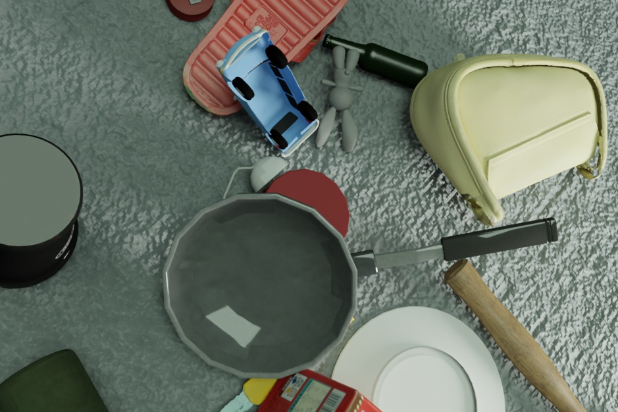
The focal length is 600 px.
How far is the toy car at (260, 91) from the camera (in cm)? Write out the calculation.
Edges: (234, 42), (306, 139)
True size ≈ 11.8 cm
Size in the image = √((306 - 234)² + (139 - 42)²) = 121 px
Distance = focal length × true size / size in the image = 600 × 11.8 / 121 = 58.5 cm
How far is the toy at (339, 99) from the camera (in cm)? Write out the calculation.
Edges: (353, 49), (342, 149)
True size ≈ 11.0 cm
Size in the image = √((353 - 342)² + (149 - 49)²) = 101 px
Distance = focal length × true size / size in the image = 600 × 11.0 / 101 = 65.3 cm
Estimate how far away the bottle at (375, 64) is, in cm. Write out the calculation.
Edges: (323, 39), (424, 77)
True size ≈ 12.3 cm
Size in the image = √((424 - 323)² + (77 - 39)²) = 108 px
Distance = focal length × true size / size in the image = 600 × 12.3 / 108 = 68.3 cm
